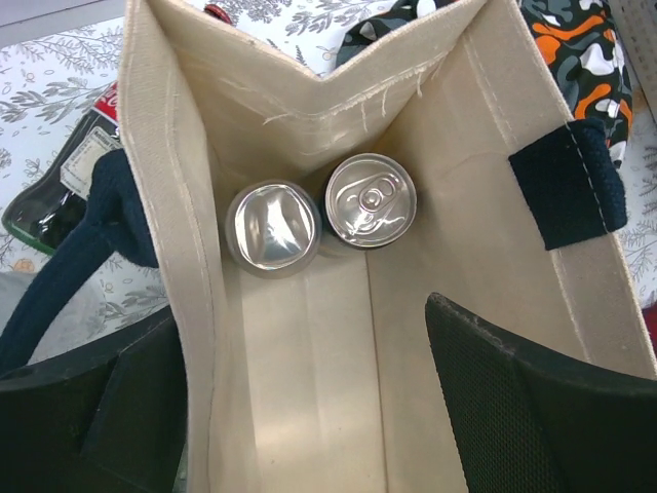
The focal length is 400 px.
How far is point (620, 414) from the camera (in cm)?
5.2
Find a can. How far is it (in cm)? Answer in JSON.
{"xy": [272, 218], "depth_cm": 22.2}
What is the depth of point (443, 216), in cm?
21.5
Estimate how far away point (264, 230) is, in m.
0.221
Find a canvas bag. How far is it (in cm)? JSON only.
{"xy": [315, 395], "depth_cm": 36.3}
